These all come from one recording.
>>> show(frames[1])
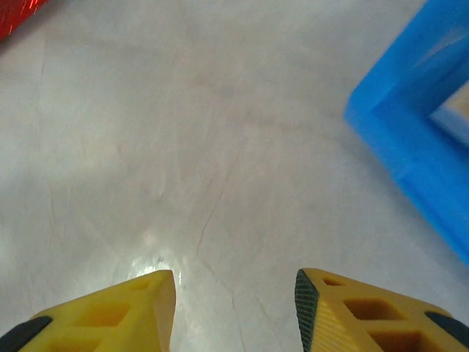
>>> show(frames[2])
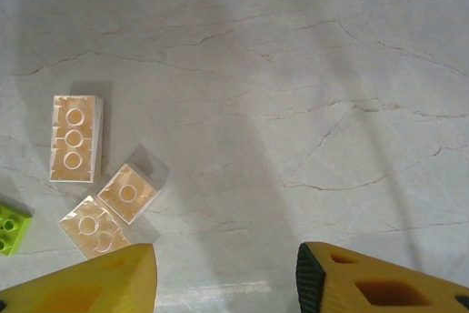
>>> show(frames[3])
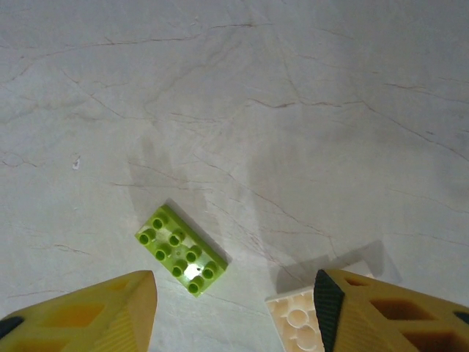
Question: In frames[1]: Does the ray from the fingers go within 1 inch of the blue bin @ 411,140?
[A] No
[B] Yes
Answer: A

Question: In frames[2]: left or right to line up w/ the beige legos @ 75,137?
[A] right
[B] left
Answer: B

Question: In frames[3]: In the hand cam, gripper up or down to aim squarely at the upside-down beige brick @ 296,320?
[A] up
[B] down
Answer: B

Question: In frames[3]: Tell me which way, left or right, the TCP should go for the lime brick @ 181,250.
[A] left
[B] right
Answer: A

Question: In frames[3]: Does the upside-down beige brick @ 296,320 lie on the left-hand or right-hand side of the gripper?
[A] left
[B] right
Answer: B

